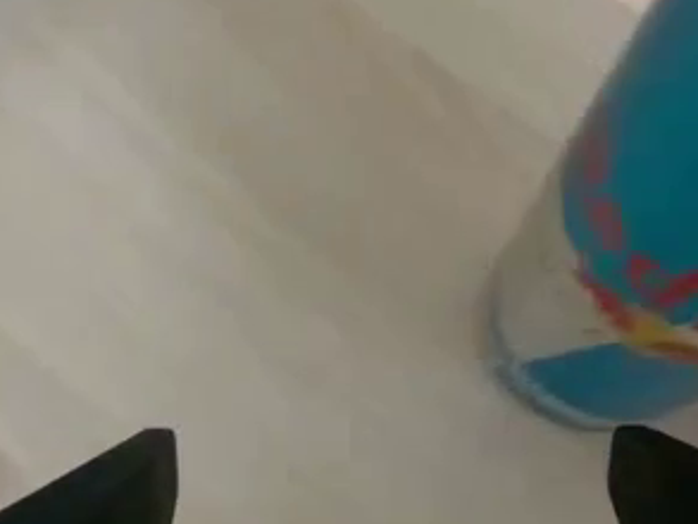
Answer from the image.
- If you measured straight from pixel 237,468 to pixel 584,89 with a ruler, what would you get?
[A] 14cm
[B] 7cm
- [A] 14cm
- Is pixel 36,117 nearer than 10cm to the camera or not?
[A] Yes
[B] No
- [B] No
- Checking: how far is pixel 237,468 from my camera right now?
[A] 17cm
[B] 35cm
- [A] 17cm
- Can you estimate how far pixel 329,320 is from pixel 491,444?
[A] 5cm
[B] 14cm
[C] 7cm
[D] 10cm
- [A] 5cm
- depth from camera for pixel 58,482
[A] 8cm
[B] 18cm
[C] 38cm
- [A] 8cm
